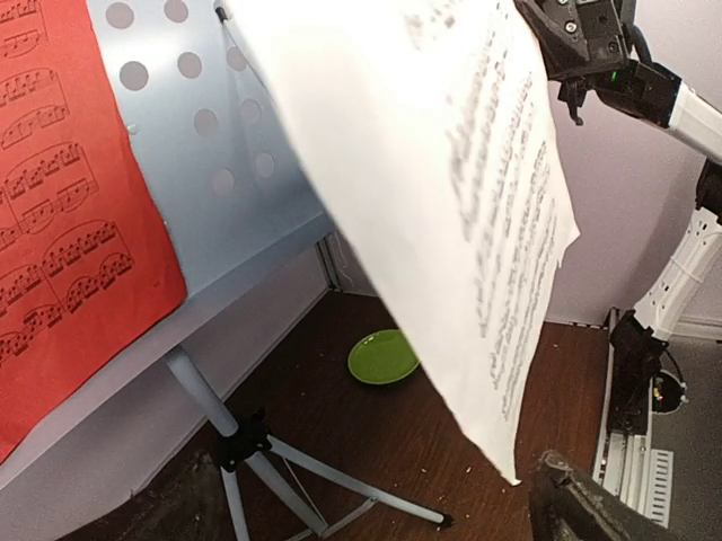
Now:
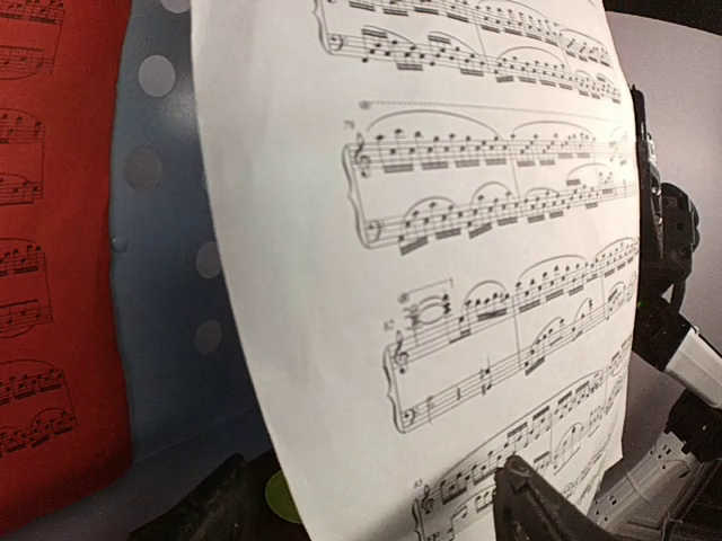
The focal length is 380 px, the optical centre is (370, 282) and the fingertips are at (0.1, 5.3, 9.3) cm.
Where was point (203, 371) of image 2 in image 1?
[227, 208]
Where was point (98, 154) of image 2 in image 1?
[98, 76]
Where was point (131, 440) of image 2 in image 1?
[181, 271]
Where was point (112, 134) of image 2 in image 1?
[102, 61]
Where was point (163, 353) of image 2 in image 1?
[189, 199]
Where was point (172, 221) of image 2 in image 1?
[166, 103]
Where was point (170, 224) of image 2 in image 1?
[166, 106]
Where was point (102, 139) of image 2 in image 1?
[97, 65]
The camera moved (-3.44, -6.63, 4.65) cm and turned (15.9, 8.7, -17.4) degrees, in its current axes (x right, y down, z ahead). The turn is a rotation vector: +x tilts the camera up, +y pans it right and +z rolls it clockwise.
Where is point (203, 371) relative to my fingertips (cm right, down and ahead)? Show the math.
Same point in image 1: (227, 208)
Lens distortion: too large to triangulate
Depth by eye ~ 19.3 cm
Right of the camera ~ -9.3 cm
Down from the camera ~ 4.9 cm
From the fingertips = (right, down, depth) - fingertips = (-9.3, 4.9, 19.3) - (0.1, 5.3, 9.3) = (-9.4, -0.4, 10.0) cm
Between the fingers? no
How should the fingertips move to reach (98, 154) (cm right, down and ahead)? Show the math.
Same point in image 1: (98, 76)
Lens distortion: too large to triangulate
Depth by eye ~ 11.8 cm
Right of the camera ~ -10.7 cm
Down from the camera ~ -5.0 cm
From the fingertips = (right, down, depth) - fingertips = (-10.7, -5.0, 11.8) - (0.1, 5.3, 9.3) = (-10.8, -10.3, 2.5) cm
Between the fingers? no
